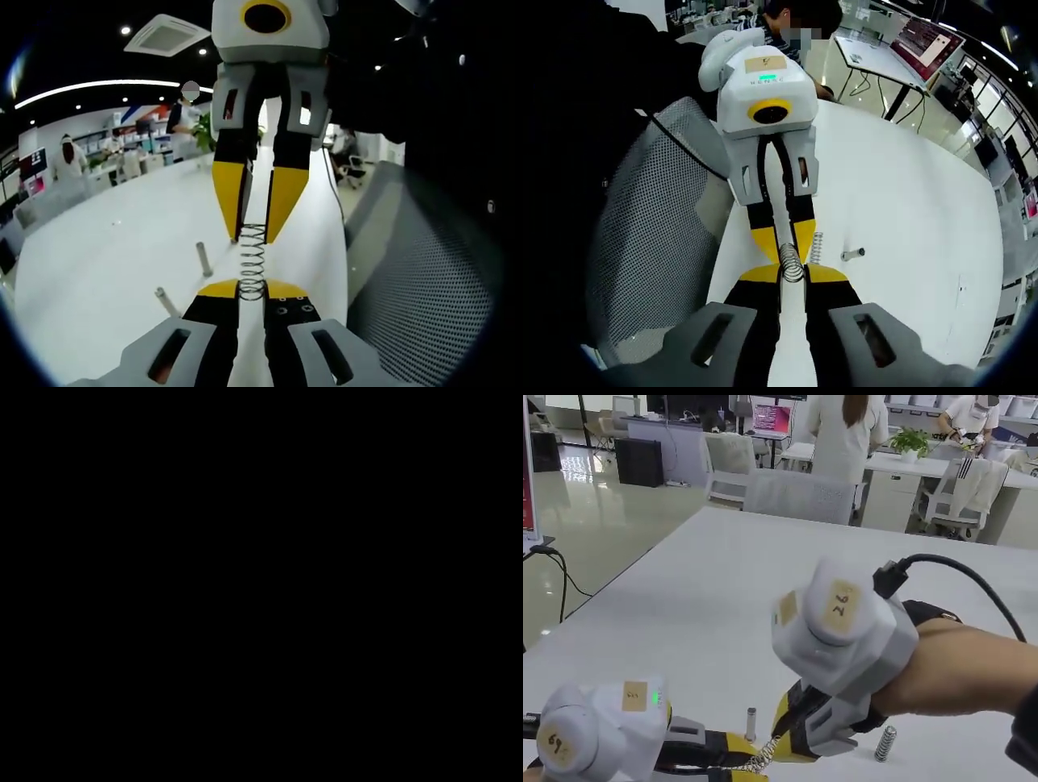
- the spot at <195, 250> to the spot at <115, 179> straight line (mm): 2759
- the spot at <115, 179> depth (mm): 2017
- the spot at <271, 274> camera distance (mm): 236
